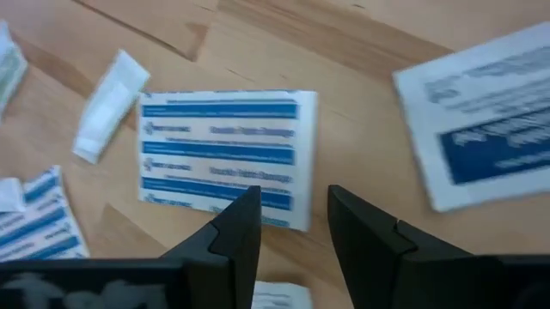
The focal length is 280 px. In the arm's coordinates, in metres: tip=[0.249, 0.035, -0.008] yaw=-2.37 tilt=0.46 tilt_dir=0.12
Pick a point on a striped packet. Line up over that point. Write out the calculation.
Striped packet: pixel (221, 154)
Going straight down, the gripper lands at: (302, 198)
Gap right in the picture ≈ -0.037 m
Gap up in the picture ≈ 0.016 m
Picture right, in the arm's axes = (cos(yaw), sin(yaw)) = (cos(-2.37), sin(-2.37)) = (-0.717, -0.697)
Picture up, in the arm's axes = (-sin(yaw), cos(yaw)) = (0.697, -0.717)
Move = gap right * picture right + gap up * picture up = -0.037 * (-0.717, -0.697) + 0.016 * (0.697, -0.717) = (0.038, 0.014) m
New position = tip + move = (0.249, 0.035) + (0.038, 0.014) = (0.287, 0.049) m
Distance to move = sqrt(0.038^2 + 0.014^2) = 0.040 m
Lined up before the move (within 0.02 m)? 0.040 >= 0.02, so no
